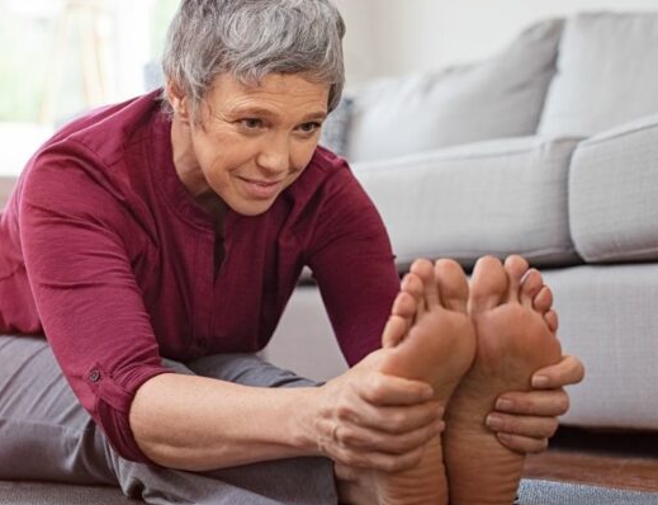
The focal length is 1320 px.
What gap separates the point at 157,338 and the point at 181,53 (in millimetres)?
408

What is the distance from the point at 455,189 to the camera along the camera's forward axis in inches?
95.1

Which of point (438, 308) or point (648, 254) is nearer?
point (438, 308)

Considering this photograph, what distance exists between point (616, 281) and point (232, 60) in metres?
0.84

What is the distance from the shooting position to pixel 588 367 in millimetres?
2095

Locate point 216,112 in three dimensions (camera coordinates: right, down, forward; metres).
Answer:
(-0.13, -0.16, 1.50)

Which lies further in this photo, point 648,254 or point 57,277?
point 648,254

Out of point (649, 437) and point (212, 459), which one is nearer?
point (212, 459)

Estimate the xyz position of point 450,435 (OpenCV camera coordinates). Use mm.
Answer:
(123, 185, 1332)

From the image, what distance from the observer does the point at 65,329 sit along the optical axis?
1.48 m

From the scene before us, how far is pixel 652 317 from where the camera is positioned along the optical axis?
6.50ft

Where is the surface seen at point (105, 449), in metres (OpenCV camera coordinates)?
(-0.28, 0.25, 1.68)

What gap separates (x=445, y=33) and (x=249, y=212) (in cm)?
269

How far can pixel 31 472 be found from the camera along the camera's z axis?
1.86 meters

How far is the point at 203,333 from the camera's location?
175 centimetres

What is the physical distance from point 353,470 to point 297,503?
0.12 meters

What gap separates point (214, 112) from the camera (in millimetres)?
1497

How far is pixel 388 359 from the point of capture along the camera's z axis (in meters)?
1.20

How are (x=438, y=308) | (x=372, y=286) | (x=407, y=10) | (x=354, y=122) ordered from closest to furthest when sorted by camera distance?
(x=438, y=308) < (x=372, y=286) < (x=354, y=122) < (x=407, y=10)

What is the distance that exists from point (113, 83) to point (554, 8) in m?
1.70

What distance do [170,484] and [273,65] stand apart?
51 centimetres

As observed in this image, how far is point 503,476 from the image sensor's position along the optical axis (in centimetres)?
135

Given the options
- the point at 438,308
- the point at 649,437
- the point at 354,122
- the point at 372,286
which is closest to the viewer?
the point at 438,308
